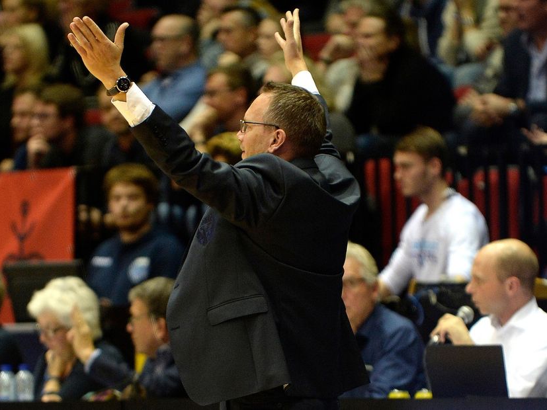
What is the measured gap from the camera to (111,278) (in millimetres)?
15125

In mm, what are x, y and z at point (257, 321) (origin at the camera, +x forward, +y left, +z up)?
(7347, 53, -393)

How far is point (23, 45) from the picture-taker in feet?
64.5

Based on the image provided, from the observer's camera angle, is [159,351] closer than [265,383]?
No

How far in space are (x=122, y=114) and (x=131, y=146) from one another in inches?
384

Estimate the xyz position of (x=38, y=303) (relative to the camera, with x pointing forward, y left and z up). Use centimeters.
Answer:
(1332, 144, -60)

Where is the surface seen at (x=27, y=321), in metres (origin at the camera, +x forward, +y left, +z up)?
(14.94, 1.69, -0.80)

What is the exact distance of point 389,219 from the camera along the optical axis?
588 inches

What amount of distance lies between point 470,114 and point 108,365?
12.0 feet

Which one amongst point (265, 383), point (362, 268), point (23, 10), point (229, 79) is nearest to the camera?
point (265, 383)

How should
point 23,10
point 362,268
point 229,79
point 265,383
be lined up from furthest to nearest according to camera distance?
1. point 23,10
2. point 229,79
3. point 362,268
4. point 265,383

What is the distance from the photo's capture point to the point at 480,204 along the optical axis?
1444 cm

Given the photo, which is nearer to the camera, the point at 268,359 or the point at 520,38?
the point at 268,359

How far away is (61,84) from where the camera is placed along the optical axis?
1869 cm

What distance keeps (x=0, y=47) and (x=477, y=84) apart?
673 cm

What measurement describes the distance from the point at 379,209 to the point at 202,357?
7511mm

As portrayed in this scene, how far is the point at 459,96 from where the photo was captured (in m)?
17.0

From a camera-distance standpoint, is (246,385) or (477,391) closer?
(246,385)

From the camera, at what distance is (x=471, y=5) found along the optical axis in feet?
57.1

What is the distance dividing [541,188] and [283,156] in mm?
6350

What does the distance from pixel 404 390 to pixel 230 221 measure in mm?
4427

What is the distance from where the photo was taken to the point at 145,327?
12651mm

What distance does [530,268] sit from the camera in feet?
34.9
